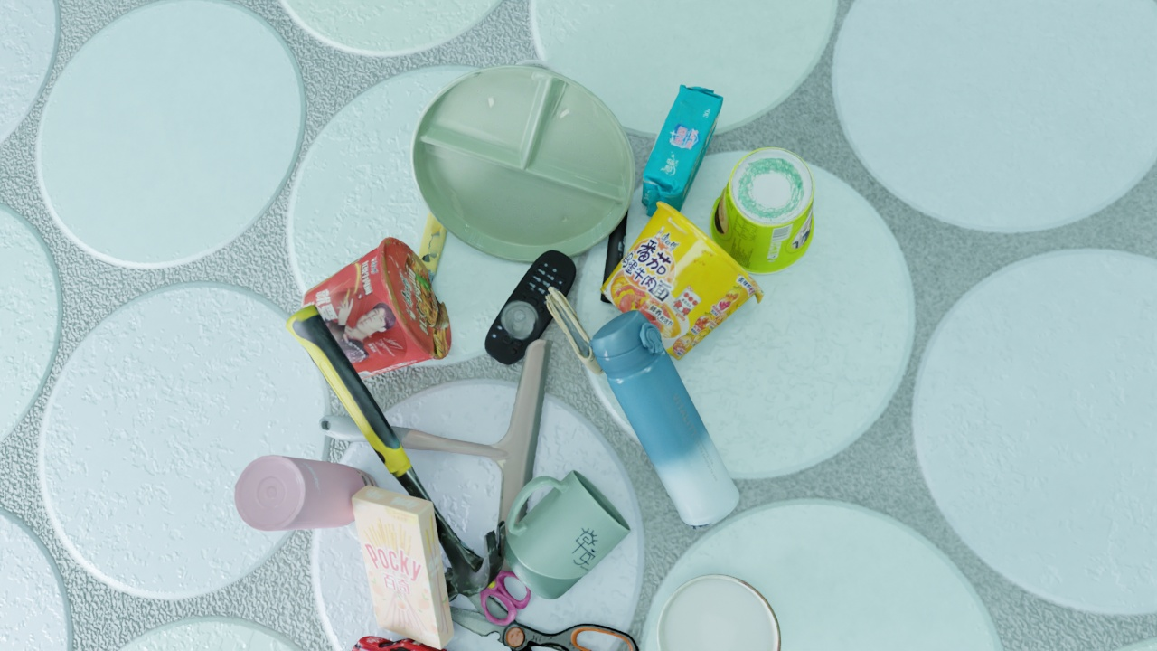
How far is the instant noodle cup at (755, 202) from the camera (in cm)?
83.7
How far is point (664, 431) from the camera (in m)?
0.752
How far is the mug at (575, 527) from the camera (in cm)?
81.3
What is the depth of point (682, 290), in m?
0.779
